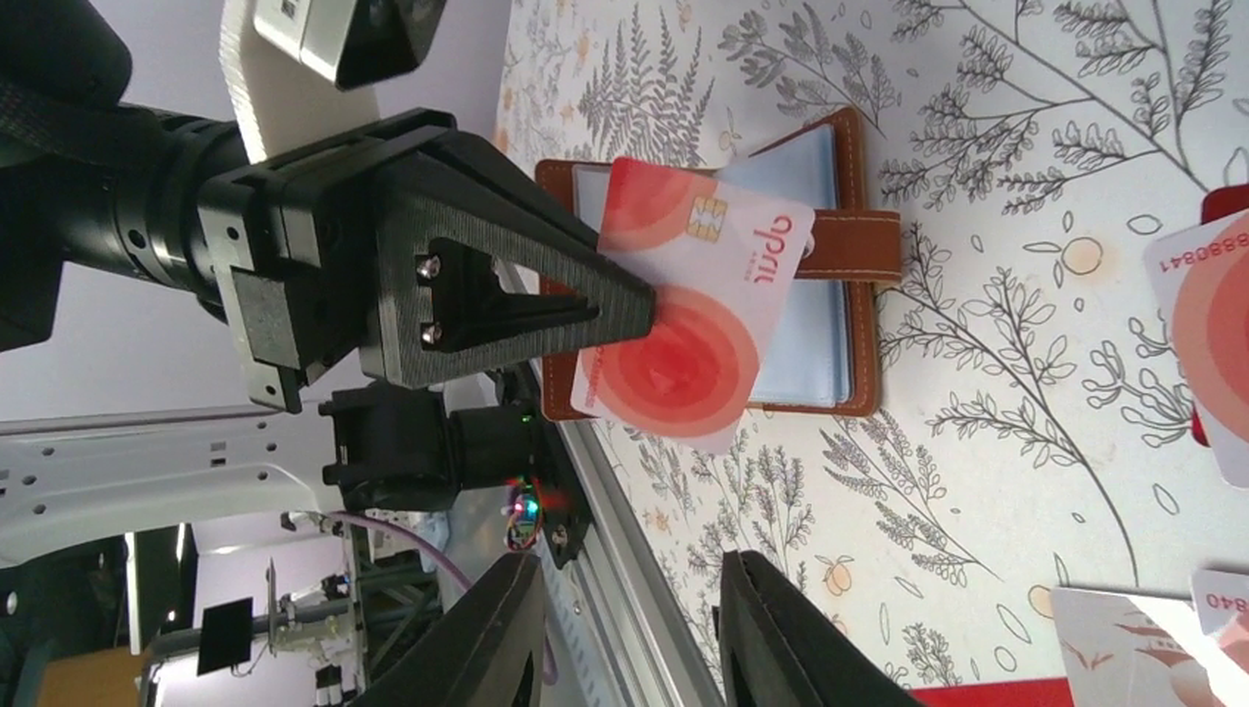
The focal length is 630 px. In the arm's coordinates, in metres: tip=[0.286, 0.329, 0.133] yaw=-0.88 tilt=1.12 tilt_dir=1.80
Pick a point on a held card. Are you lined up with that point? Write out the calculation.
Held card: at (692, 295)
Where the gripper would land if lowered straight down: (1098, 488)
Offset right in the image ≈ -0.066 m
Offset up in the image ≈ 0.049 m
Image right, in the arm's axes = (cos(yaw), sin(yaw)) = (cos(-0.88), sin(-0.88)) = (0.637, -0.771)
Image up, in the arm's axes = (-sin(yaw), cos(yaw)) = (0.771, 0.637)
Move = offset right × image right + offset up × image up = -0.066 × (0.637, -0.771) + 0.049 × (0.771, 0.637) = (-0.004, 0.082) m
Target = tip + move = (0.286, 0.329) + (-0.004, 0.082) = (0.282, 0.411) m
Distance to move = √((-0.004)² + 0.082²) = 0.082 m
Lined up (within 0.02 m)? 0.082 ≥ 0.02, so no
